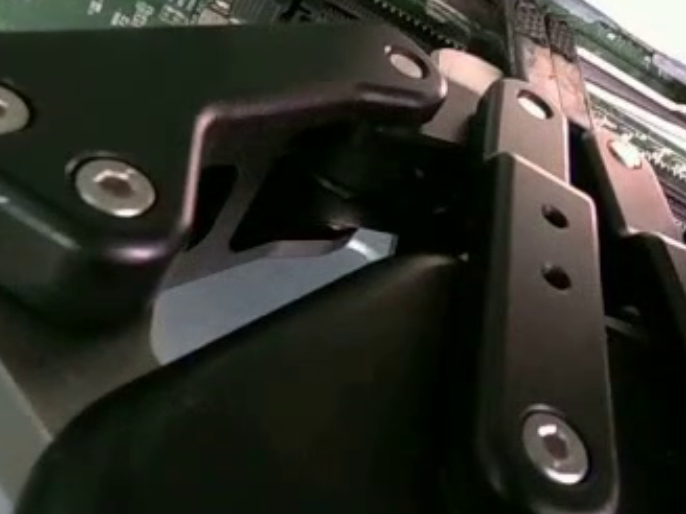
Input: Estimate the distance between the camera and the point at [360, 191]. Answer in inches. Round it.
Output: Approximately 5 inches
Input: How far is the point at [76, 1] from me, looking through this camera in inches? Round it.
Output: Approximately 6 inches
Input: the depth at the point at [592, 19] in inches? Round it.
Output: Approximately 6 inches
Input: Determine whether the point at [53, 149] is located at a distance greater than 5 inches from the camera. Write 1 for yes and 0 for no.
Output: 0
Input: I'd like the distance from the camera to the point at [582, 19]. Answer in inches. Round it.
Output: Approximately 6 inches
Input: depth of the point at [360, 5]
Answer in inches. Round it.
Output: Approximately 6 inches
